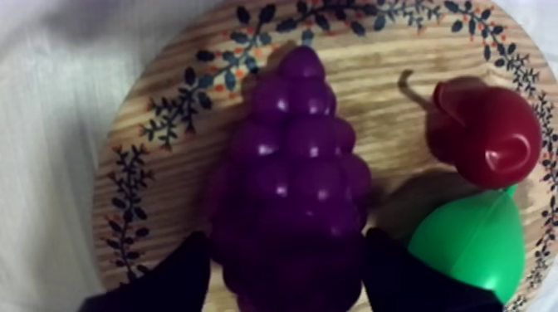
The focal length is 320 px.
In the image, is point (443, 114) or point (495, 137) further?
point (443, 114)

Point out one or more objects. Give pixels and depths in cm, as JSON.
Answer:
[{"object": "small red fruit", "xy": [486, 133], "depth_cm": 11.7}, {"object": "green pear", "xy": [469, 244], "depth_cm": 12.1}]

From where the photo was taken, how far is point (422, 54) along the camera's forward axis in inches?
5.50

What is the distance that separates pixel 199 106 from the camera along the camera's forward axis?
0.461ft

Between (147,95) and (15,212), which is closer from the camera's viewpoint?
(147,95)

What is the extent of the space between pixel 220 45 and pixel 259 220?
78 millimetres

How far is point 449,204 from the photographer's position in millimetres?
144

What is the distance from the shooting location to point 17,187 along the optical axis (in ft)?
0.51

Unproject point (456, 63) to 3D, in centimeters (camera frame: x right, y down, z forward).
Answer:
(9.1, -4.9, 14.1)

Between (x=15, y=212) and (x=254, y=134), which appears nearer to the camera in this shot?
(x=254, y=134)

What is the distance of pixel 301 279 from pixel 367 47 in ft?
0.34

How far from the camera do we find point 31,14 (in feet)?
0.43

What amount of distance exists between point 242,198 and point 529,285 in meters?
0.24

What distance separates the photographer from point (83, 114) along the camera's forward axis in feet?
0.49

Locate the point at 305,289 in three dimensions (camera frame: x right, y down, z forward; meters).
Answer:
(0.009, 0.044, 0.102)

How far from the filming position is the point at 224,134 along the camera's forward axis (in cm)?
14.5

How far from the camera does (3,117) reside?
0.14 m

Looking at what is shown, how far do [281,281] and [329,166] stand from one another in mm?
42
